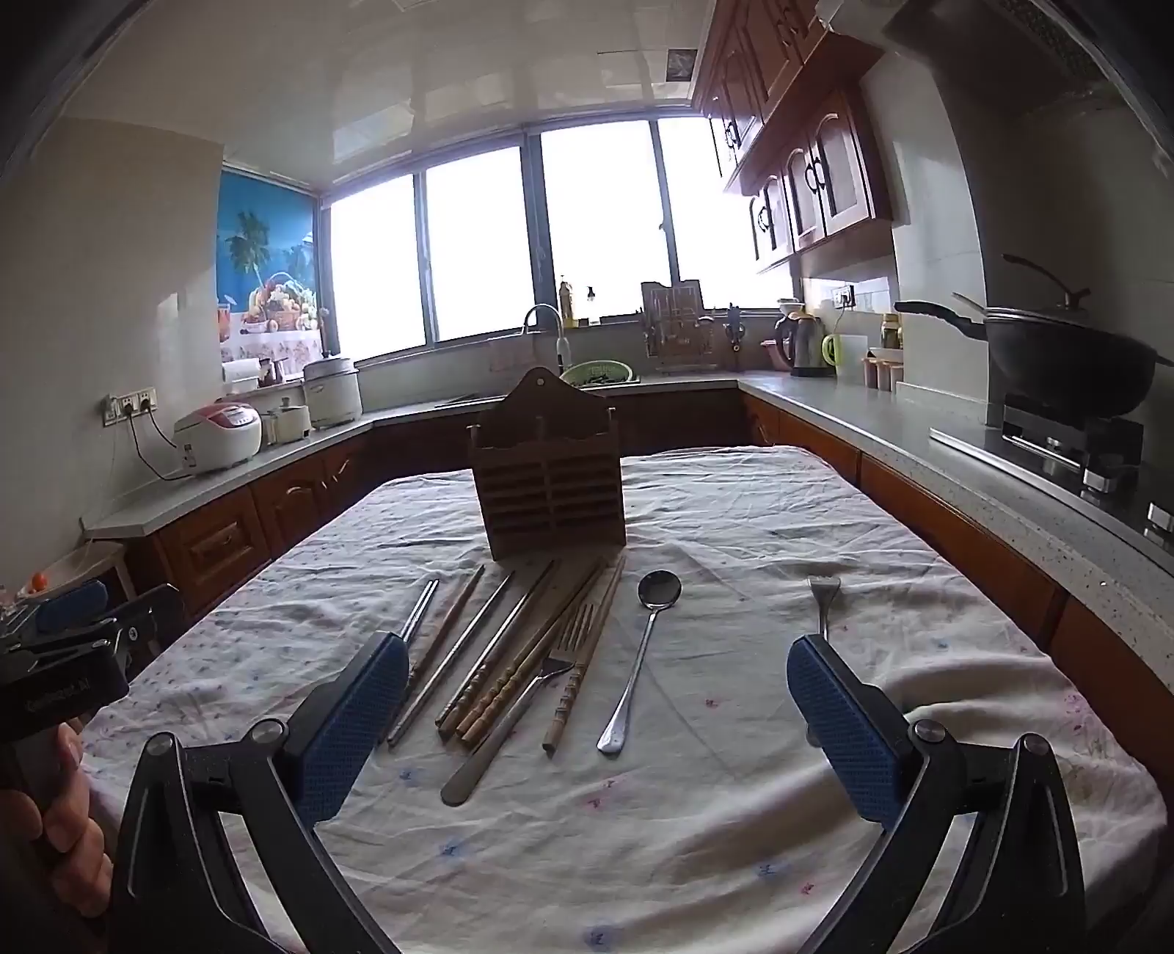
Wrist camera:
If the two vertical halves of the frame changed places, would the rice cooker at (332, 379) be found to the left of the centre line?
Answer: no
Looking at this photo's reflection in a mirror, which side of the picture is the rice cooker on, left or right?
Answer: right
